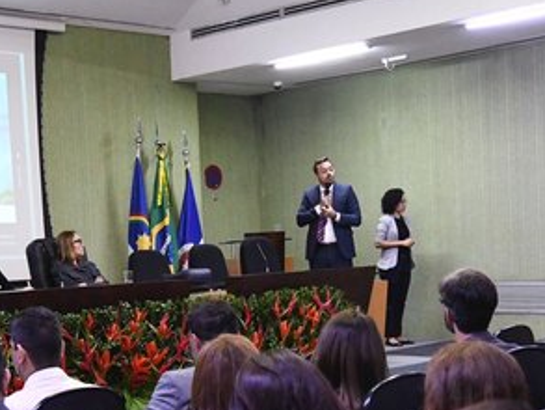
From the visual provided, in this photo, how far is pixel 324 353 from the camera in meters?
3.07

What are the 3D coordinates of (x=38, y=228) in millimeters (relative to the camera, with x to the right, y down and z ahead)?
(-2146, 214, 9042)

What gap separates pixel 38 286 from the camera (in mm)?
7080

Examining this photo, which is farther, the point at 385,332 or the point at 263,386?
the point at 385,332

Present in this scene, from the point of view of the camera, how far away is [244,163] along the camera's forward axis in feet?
37.8

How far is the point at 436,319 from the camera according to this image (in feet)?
33.0

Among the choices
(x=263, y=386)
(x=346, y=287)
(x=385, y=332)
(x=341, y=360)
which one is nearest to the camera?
(x=263, y=386)

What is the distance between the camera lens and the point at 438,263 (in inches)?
391

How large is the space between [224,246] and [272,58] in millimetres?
2472

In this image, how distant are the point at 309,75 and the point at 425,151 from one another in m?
1.52

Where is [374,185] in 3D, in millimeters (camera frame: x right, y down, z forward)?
(1049, -191, 10515)

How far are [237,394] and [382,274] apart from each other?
293 inches

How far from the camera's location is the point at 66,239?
7079 mm

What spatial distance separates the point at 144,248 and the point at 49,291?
13.9ft

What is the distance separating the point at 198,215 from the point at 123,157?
3.15 feet

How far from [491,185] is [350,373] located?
269 inches

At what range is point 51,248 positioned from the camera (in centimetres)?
708

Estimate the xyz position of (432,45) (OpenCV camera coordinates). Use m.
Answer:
(1.44, -1.43, 9.35)

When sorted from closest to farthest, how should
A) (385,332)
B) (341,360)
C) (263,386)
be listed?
(263,386) < (341,360) < (385,332)

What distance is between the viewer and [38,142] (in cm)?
911

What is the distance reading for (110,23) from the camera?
9.80 metres

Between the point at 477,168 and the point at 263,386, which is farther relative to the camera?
the point at 477,168

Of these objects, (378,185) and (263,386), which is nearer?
(263,386)
